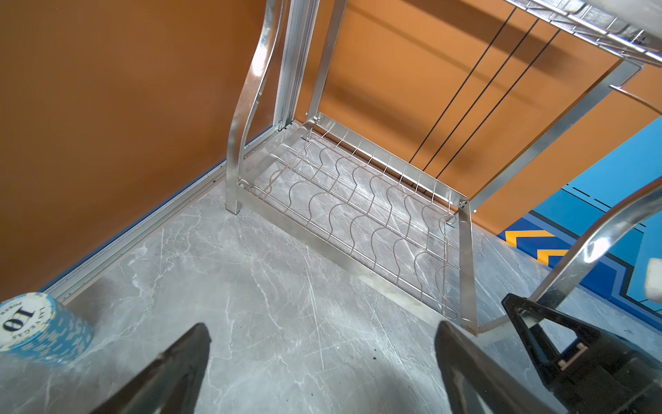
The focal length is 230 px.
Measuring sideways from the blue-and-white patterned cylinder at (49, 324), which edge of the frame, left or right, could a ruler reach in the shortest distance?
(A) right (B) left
B
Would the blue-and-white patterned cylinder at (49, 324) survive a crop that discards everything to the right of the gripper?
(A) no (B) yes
B
